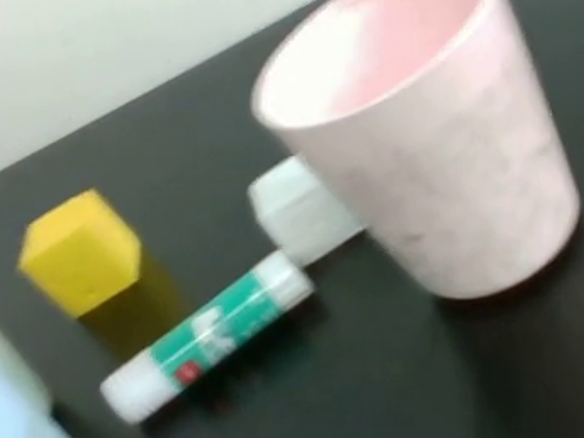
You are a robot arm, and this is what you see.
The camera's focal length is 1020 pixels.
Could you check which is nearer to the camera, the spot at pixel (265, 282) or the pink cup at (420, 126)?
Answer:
pink cup at (420, 126)
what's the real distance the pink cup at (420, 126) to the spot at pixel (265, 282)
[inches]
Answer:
4.4
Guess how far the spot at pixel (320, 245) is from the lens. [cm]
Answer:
34.3
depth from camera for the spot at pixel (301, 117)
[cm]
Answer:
28.6
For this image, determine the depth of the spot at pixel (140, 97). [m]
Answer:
0.593
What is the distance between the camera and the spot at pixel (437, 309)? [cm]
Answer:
28.7
